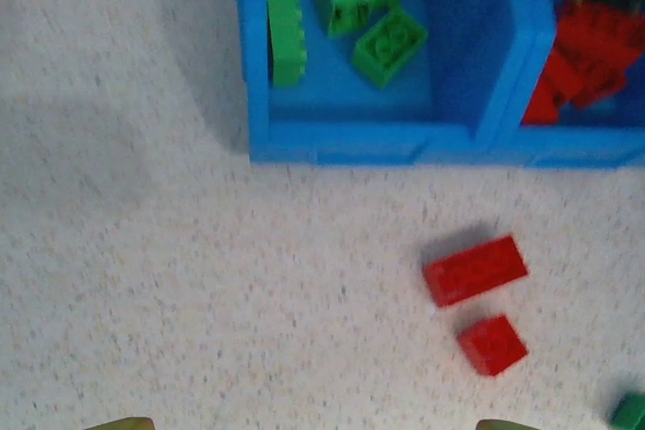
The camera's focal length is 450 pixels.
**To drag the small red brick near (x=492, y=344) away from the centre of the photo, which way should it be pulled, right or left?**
right

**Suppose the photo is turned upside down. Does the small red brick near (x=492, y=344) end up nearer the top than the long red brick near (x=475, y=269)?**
yes

